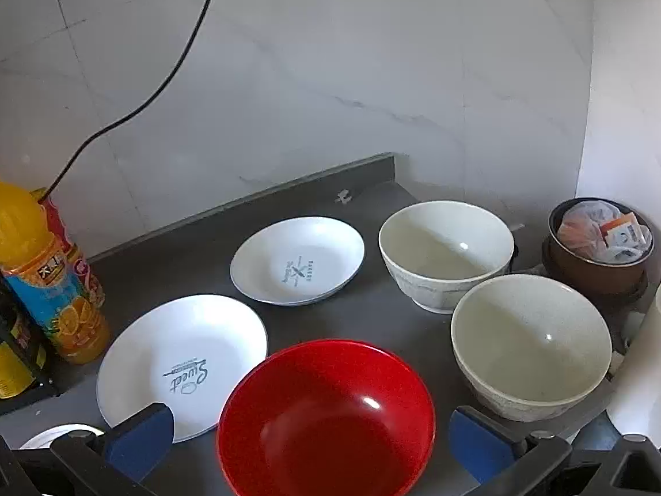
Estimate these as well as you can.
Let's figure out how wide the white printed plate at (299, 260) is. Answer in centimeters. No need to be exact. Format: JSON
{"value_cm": 17}
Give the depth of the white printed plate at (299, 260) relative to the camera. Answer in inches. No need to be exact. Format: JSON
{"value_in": 23}
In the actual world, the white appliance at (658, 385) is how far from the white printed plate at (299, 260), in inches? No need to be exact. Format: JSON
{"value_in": 21}
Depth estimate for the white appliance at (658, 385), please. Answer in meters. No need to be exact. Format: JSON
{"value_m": 0.43}
